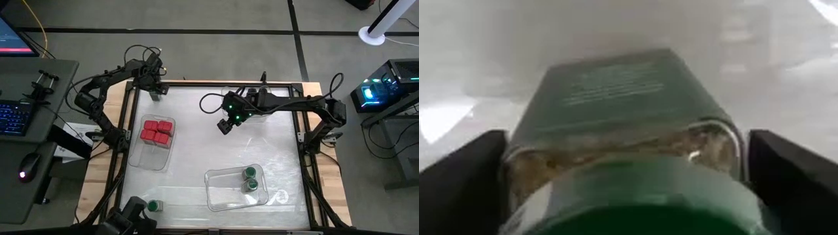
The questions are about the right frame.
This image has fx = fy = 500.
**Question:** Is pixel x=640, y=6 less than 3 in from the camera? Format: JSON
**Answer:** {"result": false}

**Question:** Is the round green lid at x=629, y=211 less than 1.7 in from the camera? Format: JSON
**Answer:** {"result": false}

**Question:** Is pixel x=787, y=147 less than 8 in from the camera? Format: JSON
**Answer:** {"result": true}

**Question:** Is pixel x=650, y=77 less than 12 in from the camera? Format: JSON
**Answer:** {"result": true}

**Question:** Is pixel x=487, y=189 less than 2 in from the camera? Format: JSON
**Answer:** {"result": false}

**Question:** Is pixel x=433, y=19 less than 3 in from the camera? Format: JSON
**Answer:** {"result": false}

